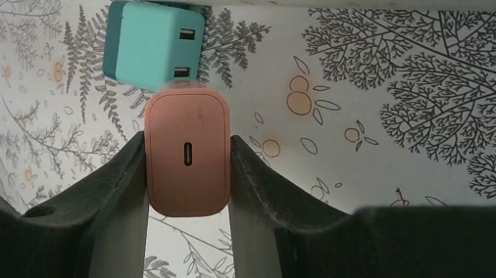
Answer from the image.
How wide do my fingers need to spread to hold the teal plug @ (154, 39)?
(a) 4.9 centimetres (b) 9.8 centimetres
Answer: a
